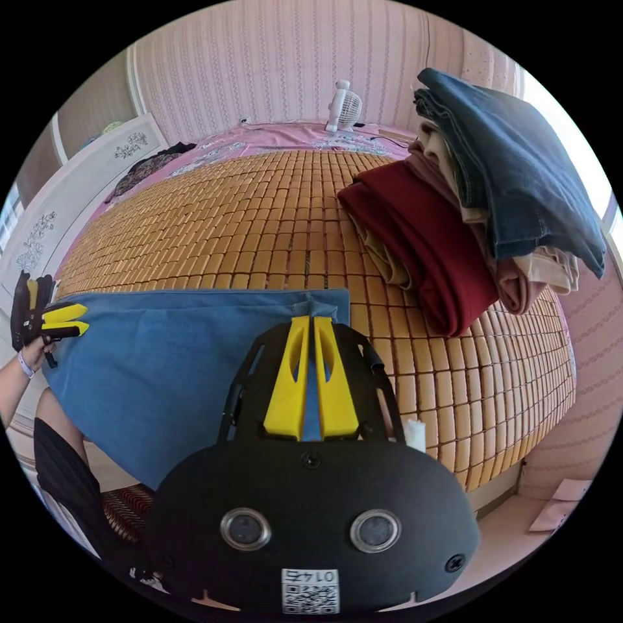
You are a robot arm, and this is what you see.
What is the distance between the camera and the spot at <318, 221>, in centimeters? About 32.6 cm.
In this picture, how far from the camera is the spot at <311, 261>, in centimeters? Close to 27.6 cm.
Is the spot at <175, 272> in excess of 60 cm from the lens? no
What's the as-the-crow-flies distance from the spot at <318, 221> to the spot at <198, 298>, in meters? It's about 0.257 m.
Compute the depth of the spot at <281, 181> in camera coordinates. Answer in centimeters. About 41.3 cm from the camera.
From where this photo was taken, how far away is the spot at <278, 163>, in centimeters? The camera is 48.8 cm from the spot at <278, 163>.
